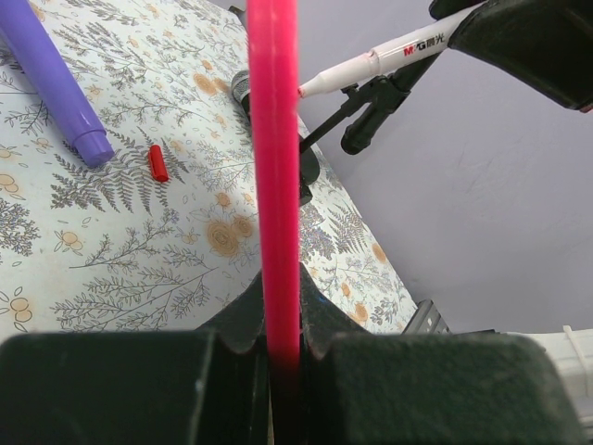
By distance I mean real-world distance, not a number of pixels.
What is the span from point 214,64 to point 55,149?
0.350 m

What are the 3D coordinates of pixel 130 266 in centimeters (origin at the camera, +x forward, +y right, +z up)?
(29.8, -13.1, -3.3)

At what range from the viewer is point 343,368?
33 mm

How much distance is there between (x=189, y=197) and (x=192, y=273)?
90mm

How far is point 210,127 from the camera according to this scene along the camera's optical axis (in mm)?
484

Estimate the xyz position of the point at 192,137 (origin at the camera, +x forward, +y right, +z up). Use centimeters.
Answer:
(44.5, -11.9, 10.8)

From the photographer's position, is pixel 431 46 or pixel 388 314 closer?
pixel 431 46

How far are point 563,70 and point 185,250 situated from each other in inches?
12.00

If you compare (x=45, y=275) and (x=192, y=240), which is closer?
(x=45, y=275)

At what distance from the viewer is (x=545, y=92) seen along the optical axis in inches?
5.92

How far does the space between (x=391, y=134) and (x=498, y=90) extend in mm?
186

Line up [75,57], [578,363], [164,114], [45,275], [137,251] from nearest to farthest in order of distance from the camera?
1. [45,275]
2. [137,251]
3. [578,363]
4. [75,57]
5. [164,114]

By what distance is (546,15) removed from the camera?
0.122 m

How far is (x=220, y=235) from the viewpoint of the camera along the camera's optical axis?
0.394 meters

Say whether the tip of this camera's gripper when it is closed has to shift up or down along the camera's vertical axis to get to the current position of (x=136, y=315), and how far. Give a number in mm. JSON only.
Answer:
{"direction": "down", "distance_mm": 52}

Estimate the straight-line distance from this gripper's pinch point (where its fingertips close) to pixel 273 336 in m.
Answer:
0.081

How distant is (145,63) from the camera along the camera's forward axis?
45.3cm

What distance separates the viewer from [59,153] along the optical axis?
0.994 ft

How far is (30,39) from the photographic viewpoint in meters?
0.301

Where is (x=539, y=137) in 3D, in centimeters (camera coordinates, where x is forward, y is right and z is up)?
(57.1, 39.8, 14.0)

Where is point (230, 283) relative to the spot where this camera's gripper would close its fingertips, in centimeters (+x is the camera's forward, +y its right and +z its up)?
(21.9, -5.8, -4.0)

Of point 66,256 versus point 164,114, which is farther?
point 164,114

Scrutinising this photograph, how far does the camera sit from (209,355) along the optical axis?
3.3cm

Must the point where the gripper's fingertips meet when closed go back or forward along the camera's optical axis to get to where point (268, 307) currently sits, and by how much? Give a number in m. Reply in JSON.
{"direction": "back", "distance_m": 0.084}

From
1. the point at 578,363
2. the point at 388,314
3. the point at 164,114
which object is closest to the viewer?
the point at 578,363

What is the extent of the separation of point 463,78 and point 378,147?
0.185m

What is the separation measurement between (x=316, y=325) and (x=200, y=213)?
1.065 ft
